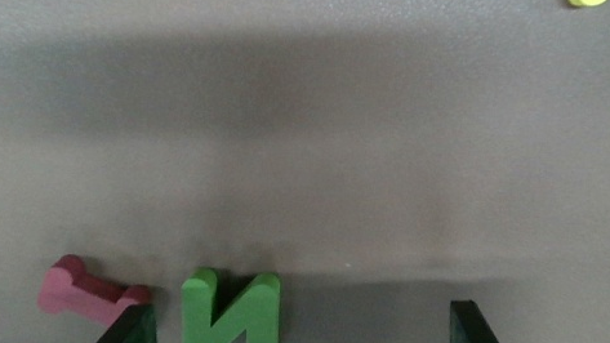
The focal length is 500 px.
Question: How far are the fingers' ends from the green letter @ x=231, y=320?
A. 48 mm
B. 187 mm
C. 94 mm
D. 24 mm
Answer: D

